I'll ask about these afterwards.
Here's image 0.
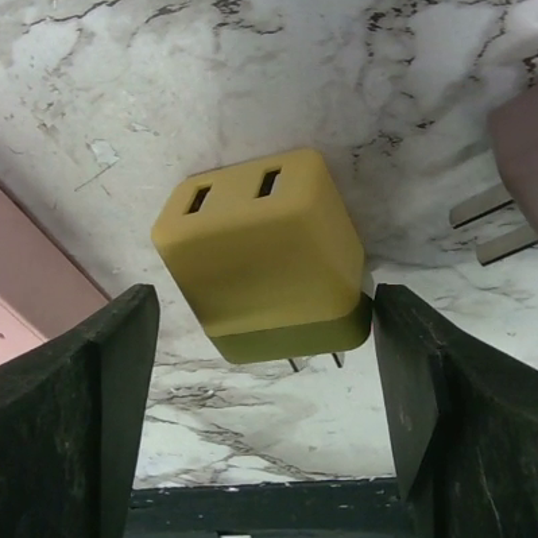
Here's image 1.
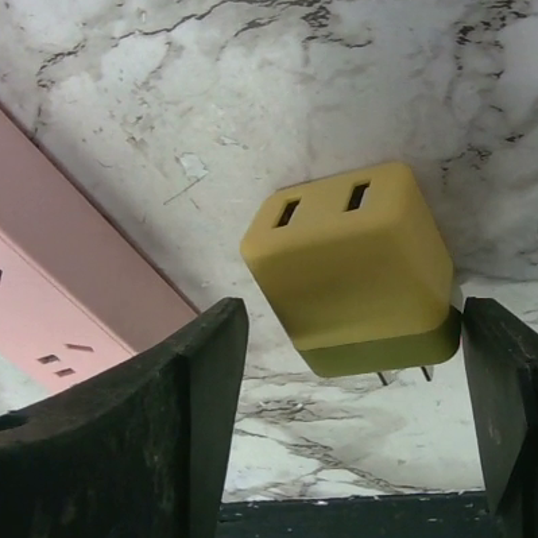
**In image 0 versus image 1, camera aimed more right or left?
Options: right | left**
right

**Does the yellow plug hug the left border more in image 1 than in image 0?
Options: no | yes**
no

